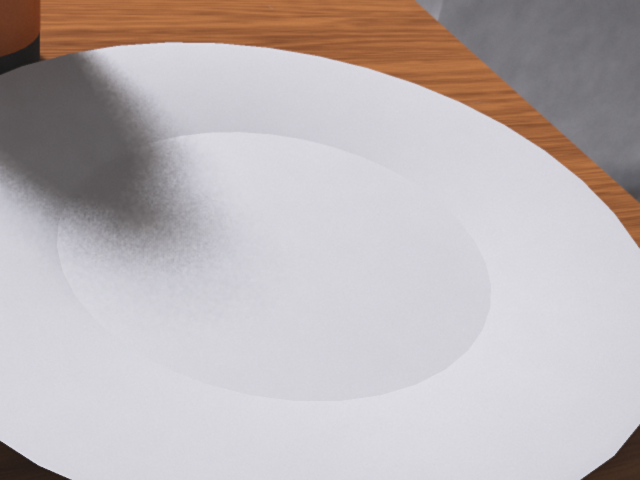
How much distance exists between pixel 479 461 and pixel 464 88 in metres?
0.233

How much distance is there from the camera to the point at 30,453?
0.199 m

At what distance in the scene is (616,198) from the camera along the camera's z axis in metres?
0.365

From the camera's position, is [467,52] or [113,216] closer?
[113,216]

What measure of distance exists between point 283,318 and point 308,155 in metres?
0.091

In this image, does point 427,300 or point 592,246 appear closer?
point 427,300

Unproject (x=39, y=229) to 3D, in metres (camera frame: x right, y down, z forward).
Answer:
(-0.081, -0.003, 0.275)

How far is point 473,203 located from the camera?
0.328 meters

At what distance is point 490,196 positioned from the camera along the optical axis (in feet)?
1.082

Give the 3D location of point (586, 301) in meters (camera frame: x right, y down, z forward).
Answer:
(0.080, 0.018, 0.285)

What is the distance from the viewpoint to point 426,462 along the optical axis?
0.724ft

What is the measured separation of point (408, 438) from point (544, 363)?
53 mm

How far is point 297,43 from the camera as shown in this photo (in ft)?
1.401

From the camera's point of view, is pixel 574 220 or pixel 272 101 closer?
pixel 574 220

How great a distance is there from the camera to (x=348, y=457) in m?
0.219

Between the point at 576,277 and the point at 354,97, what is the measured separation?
11.8 centimetres

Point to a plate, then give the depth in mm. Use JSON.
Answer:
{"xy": [298, 278], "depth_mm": 281}

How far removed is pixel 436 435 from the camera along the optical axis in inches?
9.06
